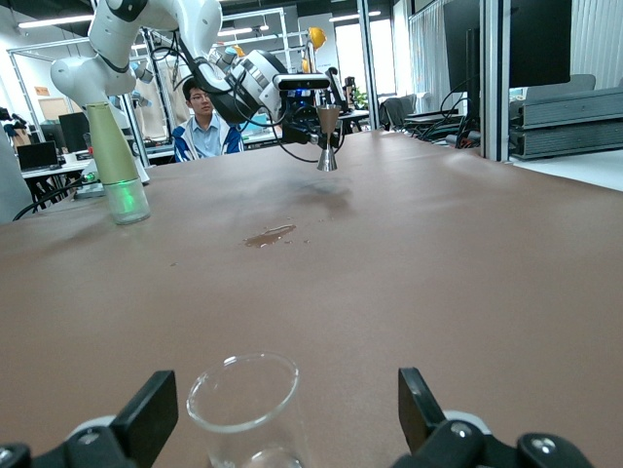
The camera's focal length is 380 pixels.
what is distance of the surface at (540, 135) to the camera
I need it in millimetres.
The depth is 799 millimetres.

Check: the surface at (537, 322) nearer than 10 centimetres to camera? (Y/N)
N

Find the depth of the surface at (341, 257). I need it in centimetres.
Around 43.9 centimetres.

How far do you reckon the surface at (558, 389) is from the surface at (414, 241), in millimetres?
Roughly 252 millimetres in a straight line.

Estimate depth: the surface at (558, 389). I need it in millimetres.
Close to 213 millimetres.

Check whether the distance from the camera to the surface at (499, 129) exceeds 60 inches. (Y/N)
N

